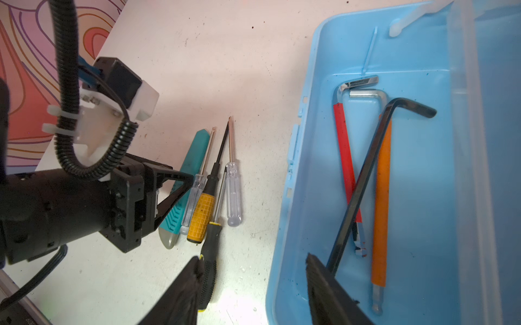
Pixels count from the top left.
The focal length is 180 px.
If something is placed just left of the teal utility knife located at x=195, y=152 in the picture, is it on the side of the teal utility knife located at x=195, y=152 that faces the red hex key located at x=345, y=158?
No.
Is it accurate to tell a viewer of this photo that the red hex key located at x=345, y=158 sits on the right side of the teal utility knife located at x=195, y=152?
Yes.
